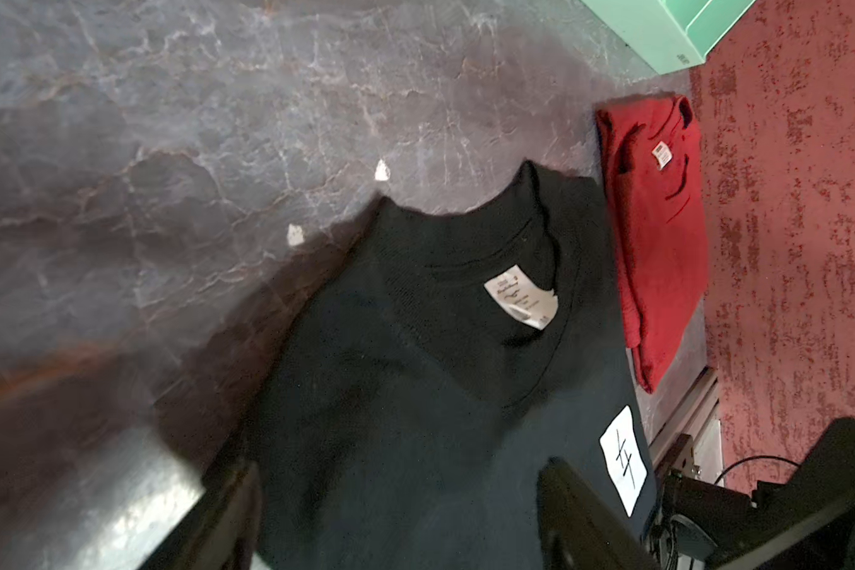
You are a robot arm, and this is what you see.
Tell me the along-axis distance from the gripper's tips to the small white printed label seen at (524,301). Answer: 131 mm
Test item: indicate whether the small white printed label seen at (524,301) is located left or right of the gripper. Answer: Right
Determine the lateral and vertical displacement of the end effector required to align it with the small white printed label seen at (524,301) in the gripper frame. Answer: Right by 70 mm, down by 46 mm
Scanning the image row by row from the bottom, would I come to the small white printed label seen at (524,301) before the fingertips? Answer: No
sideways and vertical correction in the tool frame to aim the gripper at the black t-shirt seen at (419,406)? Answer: Right by 9 mm, down by 47 mm
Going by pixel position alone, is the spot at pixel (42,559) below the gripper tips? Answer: Yes
